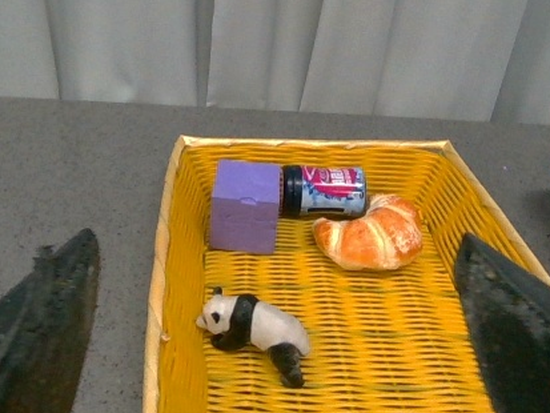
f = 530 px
Input: gripper to the basket @ x=393, y=391: go left or go right?
Output: Right
Input: camera image wise should i go up or down to be aiming at the basket @ x=393, y=391
Output: Down
Input: what depth is the basket @ x=393, y=391 at
Output: 14.5 inches
